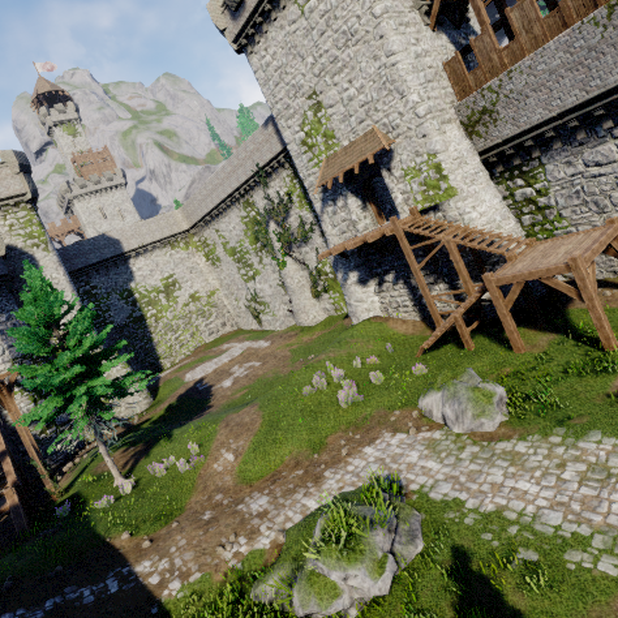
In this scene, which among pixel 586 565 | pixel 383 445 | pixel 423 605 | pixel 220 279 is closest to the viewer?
pixel 586 565

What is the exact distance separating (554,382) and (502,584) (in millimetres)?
7422

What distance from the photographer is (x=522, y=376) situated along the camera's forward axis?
1535 centimetres

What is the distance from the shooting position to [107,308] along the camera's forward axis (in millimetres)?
42127

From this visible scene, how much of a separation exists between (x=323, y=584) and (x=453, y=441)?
19.8ft

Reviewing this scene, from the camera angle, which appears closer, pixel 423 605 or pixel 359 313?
pixel 423 605

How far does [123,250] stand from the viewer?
43.1 metres

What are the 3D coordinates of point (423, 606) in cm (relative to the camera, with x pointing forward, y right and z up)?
(902, 223, -587)

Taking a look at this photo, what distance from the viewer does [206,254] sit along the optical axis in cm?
4795

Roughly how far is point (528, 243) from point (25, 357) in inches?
1258

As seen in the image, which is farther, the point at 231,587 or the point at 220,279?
the point at 220,279

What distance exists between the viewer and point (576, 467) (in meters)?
10.7

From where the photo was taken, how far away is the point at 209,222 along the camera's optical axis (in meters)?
44.1

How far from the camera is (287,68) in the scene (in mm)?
23203

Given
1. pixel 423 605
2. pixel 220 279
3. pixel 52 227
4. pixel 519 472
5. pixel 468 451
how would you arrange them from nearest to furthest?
pixel 423 605
pixel 519 472
pixel 468 451
pixel 220 279
pixel 52 227

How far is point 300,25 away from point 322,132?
5642mm

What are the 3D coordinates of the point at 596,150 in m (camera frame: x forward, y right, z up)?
(16.30, 11.12, 6.23)

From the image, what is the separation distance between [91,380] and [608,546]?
18719 millimetres

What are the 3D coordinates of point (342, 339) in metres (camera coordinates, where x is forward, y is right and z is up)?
(24.80, 1.88, -1.67)

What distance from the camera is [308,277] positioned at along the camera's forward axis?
35.6 meters

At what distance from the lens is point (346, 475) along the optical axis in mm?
14402

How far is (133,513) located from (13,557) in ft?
12.9
